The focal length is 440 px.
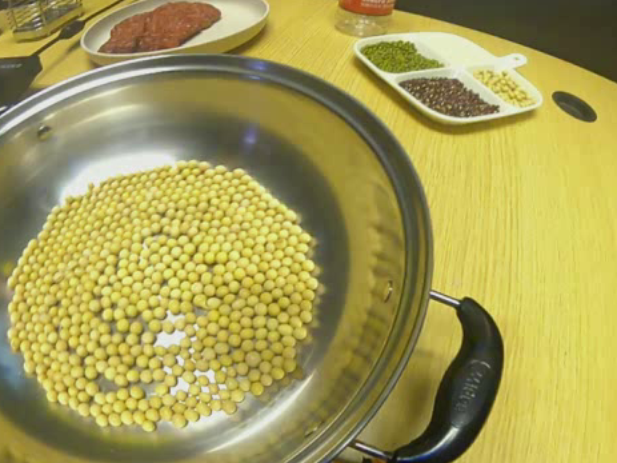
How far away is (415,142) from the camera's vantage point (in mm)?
321

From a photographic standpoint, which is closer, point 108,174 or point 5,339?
point 5,339

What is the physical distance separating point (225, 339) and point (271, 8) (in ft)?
1.65

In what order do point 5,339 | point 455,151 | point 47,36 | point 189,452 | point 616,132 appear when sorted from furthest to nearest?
1. point 47,36
2. point 616,132
3. point 455,151
4. point 5,339
5. point 189,452

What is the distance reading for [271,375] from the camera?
0.592 ft

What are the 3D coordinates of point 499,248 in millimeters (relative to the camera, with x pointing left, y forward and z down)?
(-122, 256, 10)

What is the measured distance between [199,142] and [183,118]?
2.1 cm

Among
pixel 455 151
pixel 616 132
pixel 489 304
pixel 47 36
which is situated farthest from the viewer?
pixel 47 36

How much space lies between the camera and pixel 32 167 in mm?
230

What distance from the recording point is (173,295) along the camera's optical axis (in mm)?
204

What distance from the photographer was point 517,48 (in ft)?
1.57

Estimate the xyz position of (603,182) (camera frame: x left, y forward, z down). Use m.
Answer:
(-0.256, 0.311, -0.060)

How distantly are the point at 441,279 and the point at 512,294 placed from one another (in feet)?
0.15

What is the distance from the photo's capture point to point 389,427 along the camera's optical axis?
0.593 feet

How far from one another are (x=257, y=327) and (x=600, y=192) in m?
0.30

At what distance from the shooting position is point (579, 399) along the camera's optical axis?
18.8 centimetres

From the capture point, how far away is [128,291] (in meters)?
0.20

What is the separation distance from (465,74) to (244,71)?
0.23 meters

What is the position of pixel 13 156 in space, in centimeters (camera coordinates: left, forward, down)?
(18.8, 22.2, -6.2)

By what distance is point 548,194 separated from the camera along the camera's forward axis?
29.3cm

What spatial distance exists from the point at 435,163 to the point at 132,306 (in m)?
0.23

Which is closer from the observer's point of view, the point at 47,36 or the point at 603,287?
the point at 603,287

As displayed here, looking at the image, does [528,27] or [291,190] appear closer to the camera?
[291,190]
